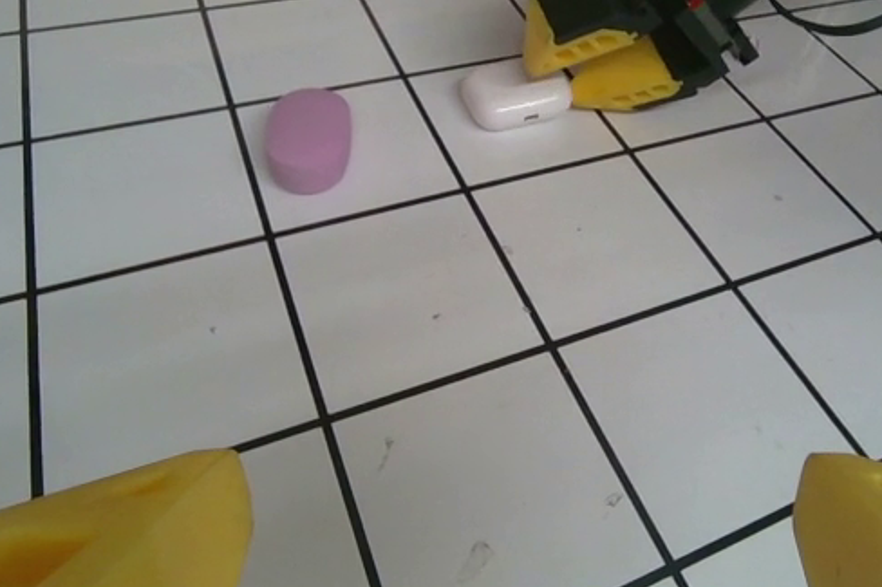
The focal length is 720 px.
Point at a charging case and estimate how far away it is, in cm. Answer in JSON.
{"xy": [516, 98], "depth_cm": 39.6}
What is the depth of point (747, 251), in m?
0.365
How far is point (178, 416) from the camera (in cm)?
27.3
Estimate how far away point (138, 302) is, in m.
0.305
